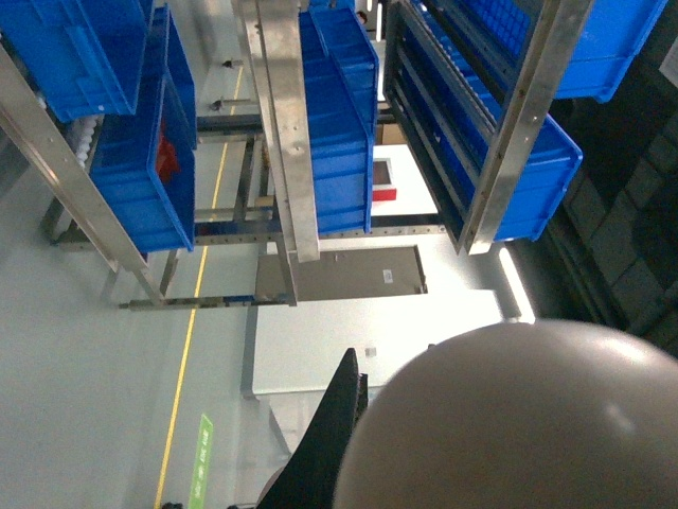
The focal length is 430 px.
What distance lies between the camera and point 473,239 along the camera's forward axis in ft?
4.60

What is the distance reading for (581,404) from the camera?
6.3cm

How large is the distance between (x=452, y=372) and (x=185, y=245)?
4.434ft

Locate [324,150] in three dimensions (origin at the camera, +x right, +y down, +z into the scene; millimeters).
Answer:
(-64, -295, 1092)

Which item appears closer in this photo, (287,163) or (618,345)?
(618,345)

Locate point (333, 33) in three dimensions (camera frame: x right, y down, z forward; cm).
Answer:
(-6.3, -87.7, 160.5)

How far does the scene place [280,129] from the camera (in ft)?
3.24

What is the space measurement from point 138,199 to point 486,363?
1275 mm

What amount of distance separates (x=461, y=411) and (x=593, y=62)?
103.9 cm

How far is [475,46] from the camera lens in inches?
49.01

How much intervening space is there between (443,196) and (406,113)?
541 mm

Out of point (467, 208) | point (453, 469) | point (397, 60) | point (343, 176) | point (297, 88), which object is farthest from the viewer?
point (397, 60)

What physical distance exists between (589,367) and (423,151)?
69.32 inches

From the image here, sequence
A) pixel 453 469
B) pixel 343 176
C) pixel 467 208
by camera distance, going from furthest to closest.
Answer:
pixel 467 208
pixel 343 176
pixel 453 469

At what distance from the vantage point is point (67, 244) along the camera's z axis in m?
1.44

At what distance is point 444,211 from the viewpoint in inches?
60.40

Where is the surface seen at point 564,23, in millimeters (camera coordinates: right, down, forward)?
(401, -455, 798)

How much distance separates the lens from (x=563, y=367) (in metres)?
0.07

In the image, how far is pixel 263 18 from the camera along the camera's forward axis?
2.596 feet

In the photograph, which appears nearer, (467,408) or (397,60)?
(467,408)

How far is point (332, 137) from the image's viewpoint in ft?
3.56

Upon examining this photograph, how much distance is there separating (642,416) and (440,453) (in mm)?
29

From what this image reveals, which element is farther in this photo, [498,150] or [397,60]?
[397,60]
